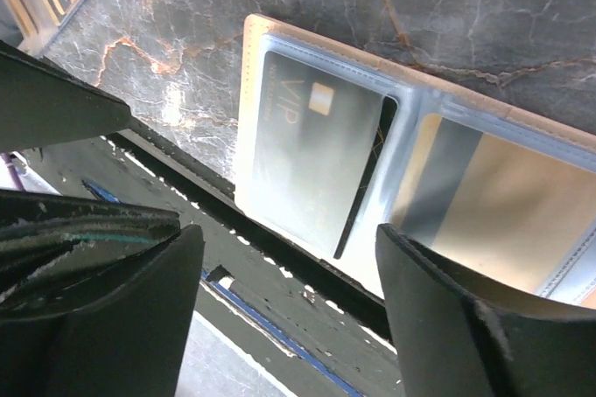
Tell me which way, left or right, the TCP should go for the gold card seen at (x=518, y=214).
right

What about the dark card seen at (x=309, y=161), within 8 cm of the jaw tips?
yes

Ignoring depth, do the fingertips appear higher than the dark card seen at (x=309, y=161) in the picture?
no

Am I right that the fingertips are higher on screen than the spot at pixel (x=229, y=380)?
yes

